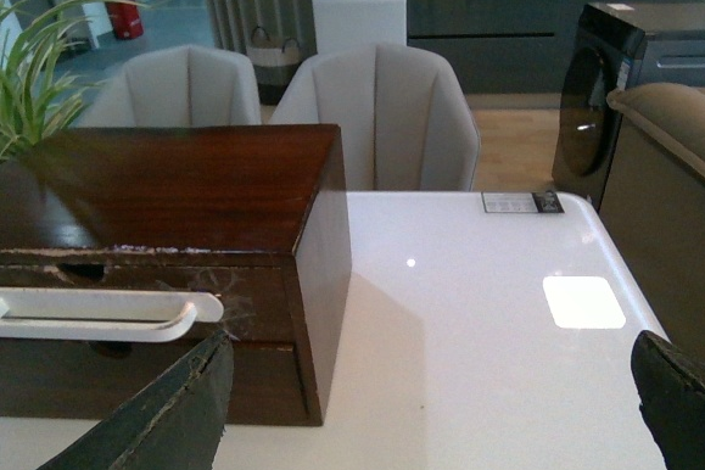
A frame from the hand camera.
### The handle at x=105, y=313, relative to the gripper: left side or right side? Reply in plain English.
From what I can see, left.

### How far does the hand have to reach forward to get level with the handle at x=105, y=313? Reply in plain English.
21.5 cm forward.

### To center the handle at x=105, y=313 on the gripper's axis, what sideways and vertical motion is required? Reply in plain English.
Move 22.8 cm left and 16.6 cm down.

